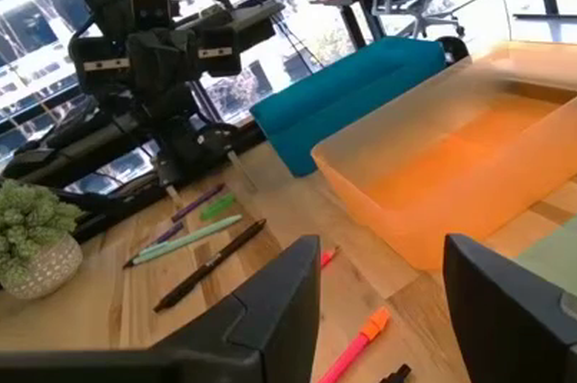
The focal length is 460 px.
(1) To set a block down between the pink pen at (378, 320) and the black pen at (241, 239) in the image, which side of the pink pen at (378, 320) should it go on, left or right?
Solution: left
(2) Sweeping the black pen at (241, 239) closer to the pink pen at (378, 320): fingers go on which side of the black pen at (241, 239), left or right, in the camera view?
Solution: left
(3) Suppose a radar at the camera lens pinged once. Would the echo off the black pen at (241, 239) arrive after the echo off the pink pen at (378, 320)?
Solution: yes
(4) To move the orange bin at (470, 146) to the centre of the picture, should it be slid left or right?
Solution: left
